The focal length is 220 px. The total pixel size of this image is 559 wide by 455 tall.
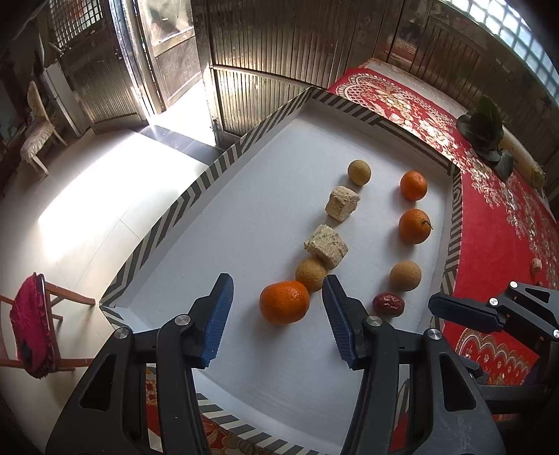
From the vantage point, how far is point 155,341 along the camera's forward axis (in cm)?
6.3

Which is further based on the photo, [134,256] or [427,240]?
[427,240]

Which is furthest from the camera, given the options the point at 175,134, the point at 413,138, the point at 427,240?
the point at 175,134

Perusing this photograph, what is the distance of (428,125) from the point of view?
0.924ft

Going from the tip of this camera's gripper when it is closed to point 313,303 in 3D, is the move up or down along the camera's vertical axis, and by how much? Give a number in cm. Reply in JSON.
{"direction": "down", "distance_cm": 2.2}

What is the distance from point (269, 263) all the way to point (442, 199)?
8.86 inches

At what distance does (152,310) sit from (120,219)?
124.6 cm

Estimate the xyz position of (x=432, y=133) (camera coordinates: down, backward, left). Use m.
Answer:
(-0.163, -0.271, -0.266)

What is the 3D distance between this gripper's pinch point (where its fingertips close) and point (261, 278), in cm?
3.5

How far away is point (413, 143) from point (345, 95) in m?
0.15

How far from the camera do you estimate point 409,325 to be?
14.7 centimetres

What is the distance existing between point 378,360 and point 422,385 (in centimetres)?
2.0

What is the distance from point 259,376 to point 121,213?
1350 millimetres

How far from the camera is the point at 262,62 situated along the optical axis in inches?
27.01

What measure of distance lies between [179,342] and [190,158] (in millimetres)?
1412

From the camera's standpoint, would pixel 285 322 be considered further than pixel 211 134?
No

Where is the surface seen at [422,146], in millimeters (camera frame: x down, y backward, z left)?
(-102, -208, -181)

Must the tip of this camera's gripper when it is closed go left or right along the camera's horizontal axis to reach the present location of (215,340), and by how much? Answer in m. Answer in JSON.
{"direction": "left", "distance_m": 0.025}

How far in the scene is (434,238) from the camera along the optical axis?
0.18m

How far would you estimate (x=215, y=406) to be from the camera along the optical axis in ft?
0.33

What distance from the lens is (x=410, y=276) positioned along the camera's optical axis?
144mm

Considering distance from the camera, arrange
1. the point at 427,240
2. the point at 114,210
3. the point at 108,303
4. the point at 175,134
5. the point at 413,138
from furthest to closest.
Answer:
the point at 175,134, the point at 114,210, the point at 413,138, the point at 427,240, the point at 108,303

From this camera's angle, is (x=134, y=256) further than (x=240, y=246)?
No

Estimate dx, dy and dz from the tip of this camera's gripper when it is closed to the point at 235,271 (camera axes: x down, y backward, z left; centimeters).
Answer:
(-0.1, -3.4, 3.2)

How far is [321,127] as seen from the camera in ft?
0.81

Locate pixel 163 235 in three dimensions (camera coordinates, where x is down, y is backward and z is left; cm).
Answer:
(0.5, -15.1, 8.8)

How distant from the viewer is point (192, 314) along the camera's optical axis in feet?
0.27
